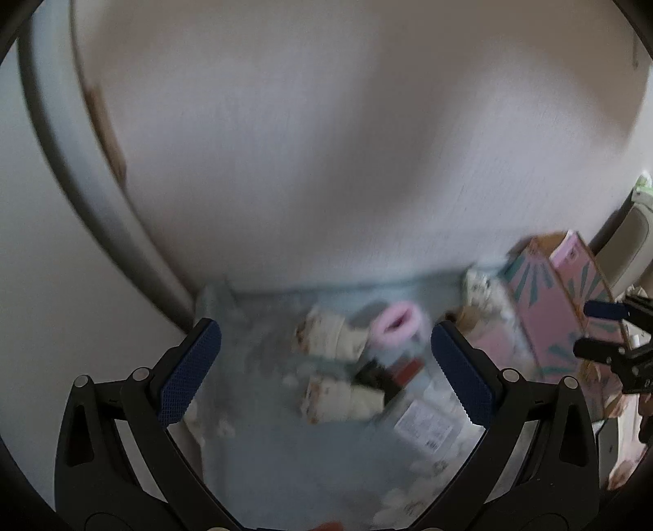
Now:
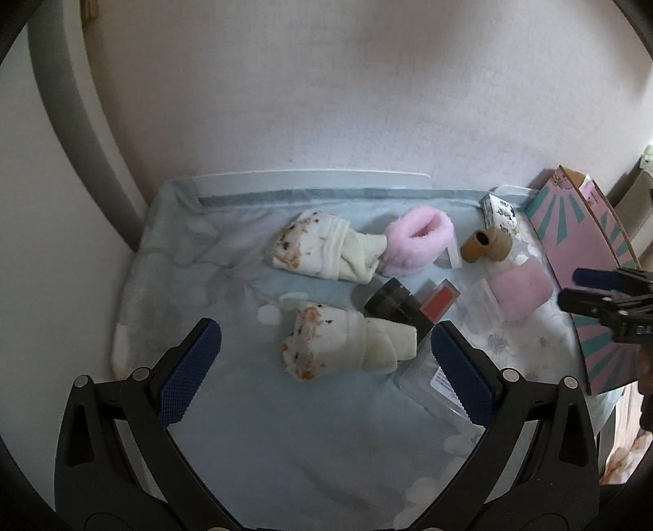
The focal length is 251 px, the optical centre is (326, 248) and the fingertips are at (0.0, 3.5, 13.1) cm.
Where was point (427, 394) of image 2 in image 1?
[395, 434]
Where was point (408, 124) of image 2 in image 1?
[388, 240]
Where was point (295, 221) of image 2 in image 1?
[306, 317]
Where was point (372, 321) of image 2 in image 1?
[357, 387]
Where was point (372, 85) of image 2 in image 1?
[356, 221]
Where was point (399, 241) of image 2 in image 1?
[377, 333]
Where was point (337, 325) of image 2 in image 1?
[333, 392]
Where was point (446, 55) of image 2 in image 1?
[417, 189]
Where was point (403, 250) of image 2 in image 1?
[380, 339]
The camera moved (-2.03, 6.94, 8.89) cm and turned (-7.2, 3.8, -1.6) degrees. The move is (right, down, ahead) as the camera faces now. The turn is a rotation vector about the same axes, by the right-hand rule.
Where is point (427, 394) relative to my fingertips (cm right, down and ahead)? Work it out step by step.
Same point in image 1: (395, 434)
Lens distortion: significant, but it mostly cancels in the depth
Corrected for the turn = (395, 434) rotated by (7.2, -3.8, 1.6) degrees = (368, 388)
Shift in x = 368 - 427 = -59 px
Pixels from centre = 368 - 326 = 42 px
Depth = (focal length · move right - pixels from centre · move ahead) / shift = (251 · (-2.03) - 42 · 8.89) / (-59) = (-509.53 - 373.38) / (-59) = -882.91 / (-59) = 15.0 cm
Right of the camera ≈ 7.4 cm
Down from the camera ≈ 10.7 cm
Offset = (right, down, depth) - fingertips = (7.4, 10.7, 15.0) - (0.0, 3.5, 13.1) = (7.4, 7.2, 1.9) cm
Is that point where the fingertips would close? no
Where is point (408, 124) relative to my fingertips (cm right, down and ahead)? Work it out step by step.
Same point in image 1: (388, 240)
Lens distortion: too large to triangulate
Depth ≈ 20.1 cm
Right of the camera ≈ 7.5 cm
Down from the camera ≈ -11.4 cm
Offset = (right, down, depth) - fingertips = (7.5, -11.4, 20.1) - (0.0, 3.5, 13.1) = (7.5, -14.9, 7.0) cm
Is that point where the fingertips would close? no
